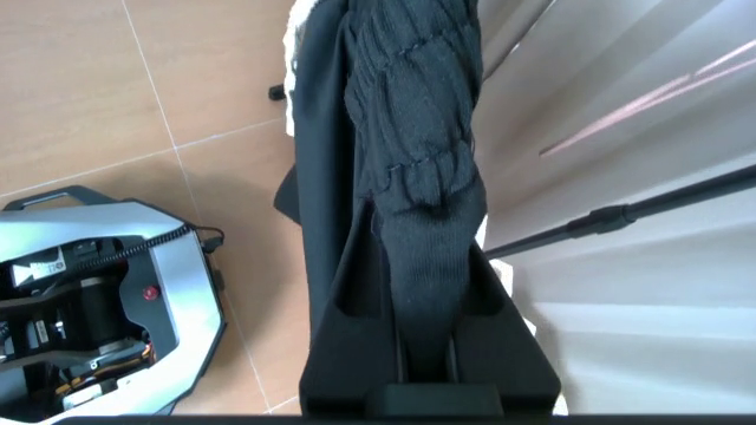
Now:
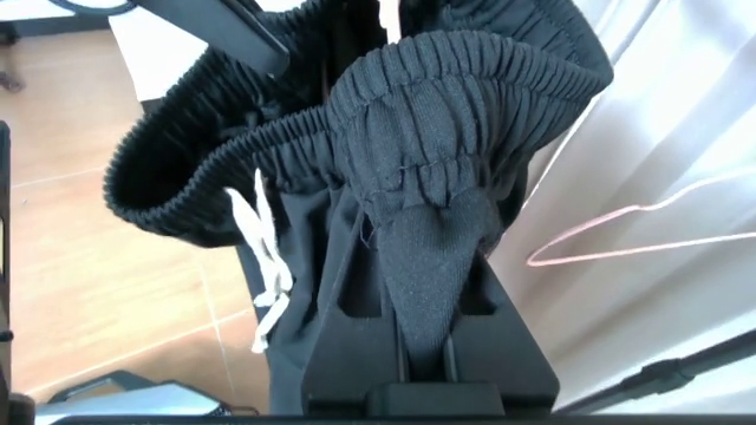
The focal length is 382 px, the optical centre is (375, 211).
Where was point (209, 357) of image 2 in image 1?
[171, 181]
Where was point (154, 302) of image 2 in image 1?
[105, 121]
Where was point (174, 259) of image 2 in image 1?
[122, 75]
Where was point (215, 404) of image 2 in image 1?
[179, 223]
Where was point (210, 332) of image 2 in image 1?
[171, 157]
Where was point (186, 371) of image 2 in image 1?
[147, 191]
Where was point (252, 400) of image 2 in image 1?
[218, 222]
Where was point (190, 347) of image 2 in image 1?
[150, 170]
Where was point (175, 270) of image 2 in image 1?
[125, 88]
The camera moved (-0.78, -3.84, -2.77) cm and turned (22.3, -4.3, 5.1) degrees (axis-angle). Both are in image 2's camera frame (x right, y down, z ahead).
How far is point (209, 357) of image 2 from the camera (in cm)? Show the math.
Same point in image 1: (171, 181)
Lens distortion: small
Corrected for the turn = (171, 181) rotated by (-22.3, 4.3, -5.1) degrees = (202, 350)
Shift in x = 202 - 209 = -7 px, too small to triangulate
Estimated depth ≈ 113.0 cm
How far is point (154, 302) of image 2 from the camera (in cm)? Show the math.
Same point in image 1: (105, 121)
Lens distortion: small
Corrected for the turn = (105, 121) rotated by (-22.3, 4.3, -5.1) degrees = (147, 294)
Shift in y = 294 - 302 = -8 px, too small to triangulate
Estimated depth ≈ 119.3 cm
